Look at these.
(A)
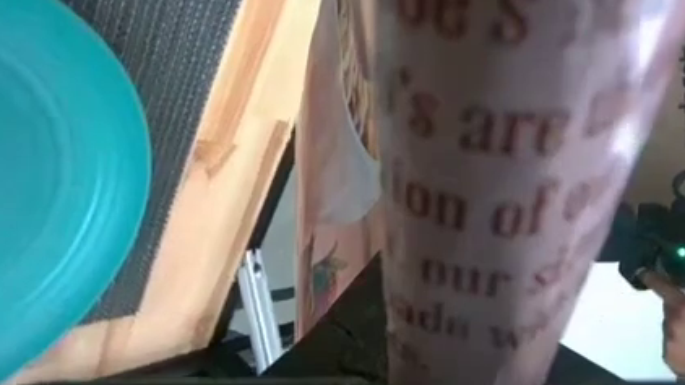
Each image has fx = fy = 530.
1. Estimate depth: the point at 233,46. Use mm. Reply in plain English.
Seen from the camera, the point at 233,46 lies at a depth of 371 mm.
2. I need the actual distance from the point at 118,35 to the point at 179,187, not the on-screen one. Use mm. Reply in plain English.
The point at 118,35 and the point at 179,187 sit about 125 mm from each other.
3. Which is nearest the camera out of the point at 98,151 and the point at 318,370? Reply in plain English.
In this photo, of the point at 98,151 and the point at 318,370, the one closer to the camera is the point at 318,370.
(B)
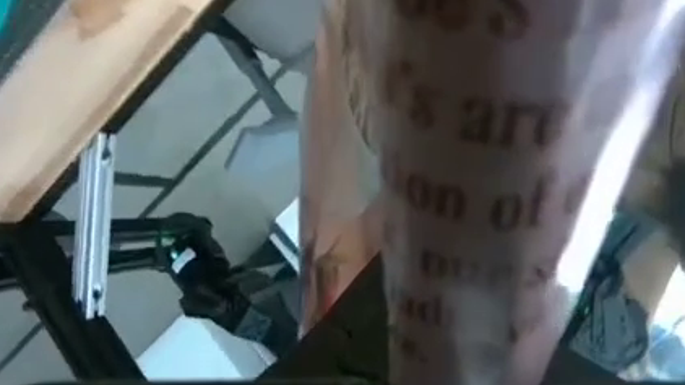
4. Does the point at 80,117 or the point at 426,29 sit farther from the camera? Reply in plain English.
Of the pair the point at 80,117 and the point at 426,29, the one farther out is the point at 80,117.
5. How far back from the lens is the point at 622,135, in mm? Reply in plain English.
From where the picture was taken, the point at 622,135 is about 47 mm away.
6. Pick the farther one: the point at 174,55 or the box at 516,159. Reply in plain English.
Depth comparison of the point at 174,55 and the box at 516,159: the farther is the point at 174,55.
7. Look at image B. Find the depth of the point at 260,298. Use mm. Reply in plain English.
From where the picture was taken, the point at 260,298 is about 633 mm away.
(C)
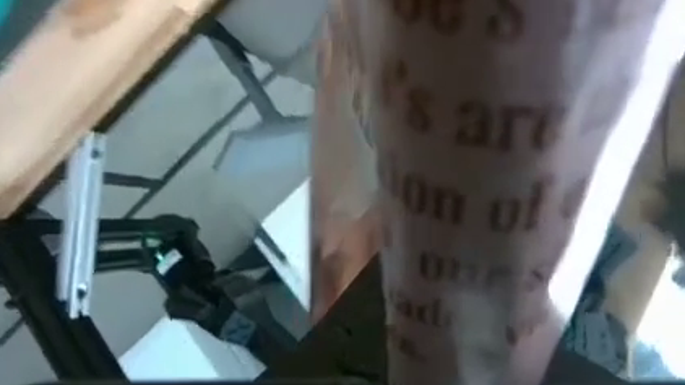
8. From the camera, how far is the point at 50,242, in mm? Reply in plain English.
The distance from the camera to the point at 50,242 comes out to 459 mm.
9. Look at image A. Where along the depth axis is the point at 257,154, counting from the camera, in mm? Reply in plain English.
From the lens, the point at 257,154 is about 444 mm away.
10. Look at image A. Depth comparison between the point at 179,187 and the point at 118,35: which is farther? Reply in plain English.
Of the point at 179,187 and the point at 118,35, the one sitting further away is the point at 179,187.
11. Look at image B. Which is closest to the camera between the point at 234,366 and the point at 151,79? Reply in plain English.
In the comparison between the point at 234,366 and the point at 151,79, the closer to the camera is the point at 151,79.
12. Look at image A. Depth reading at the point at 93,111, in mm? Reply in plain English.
The point at 93,111 is at a depth of 290 mm.
